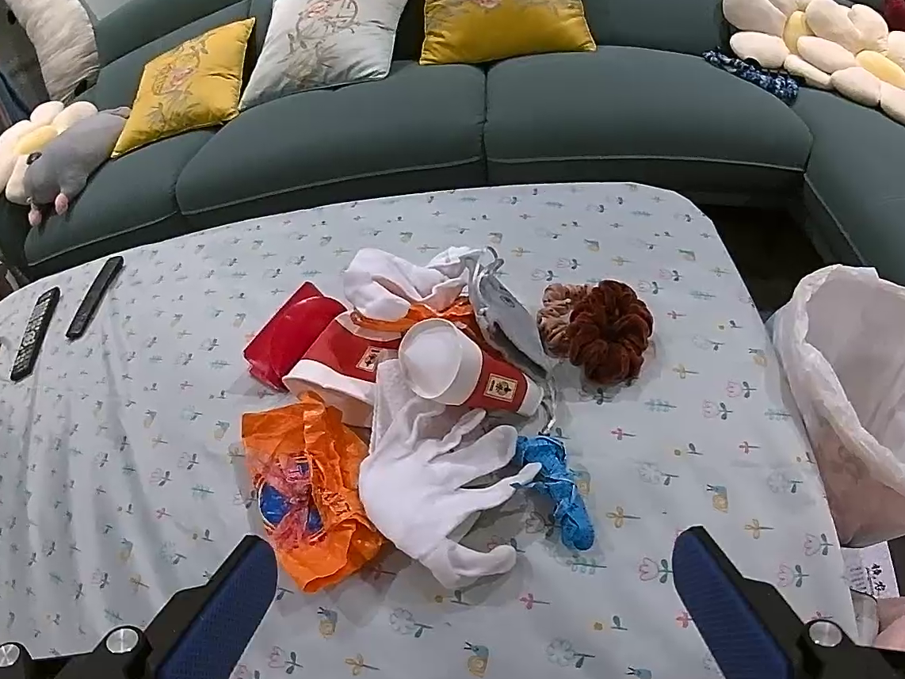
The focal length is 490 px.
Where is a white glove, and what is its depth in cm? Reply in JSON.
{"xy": [414, 472], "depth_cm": 29.6}
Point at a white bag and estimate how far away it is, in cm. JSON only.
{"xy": [889, 390], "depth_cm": 40.0}
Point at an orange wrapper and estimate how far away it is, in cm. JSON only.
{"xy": [303, 458], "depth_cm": 33.6}
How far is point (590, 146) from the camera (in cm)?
81.0
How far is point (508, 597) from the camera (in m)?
0.276
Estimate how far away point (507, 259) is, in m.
0.460
